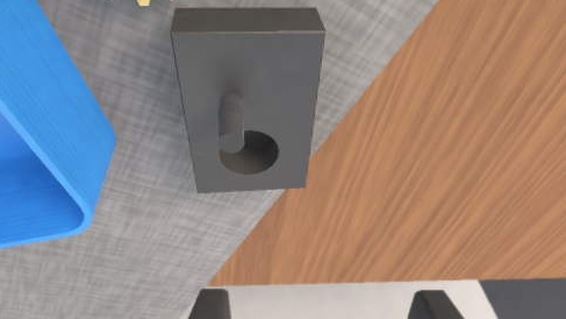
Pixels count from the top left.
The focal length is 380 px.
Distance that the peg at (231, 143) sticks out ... 21 millimeters
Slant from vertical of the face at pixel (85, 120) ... 0 degrees
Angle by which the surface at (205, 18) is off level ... 90 degrees
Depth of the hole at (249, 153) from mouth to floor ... 16 millimeters
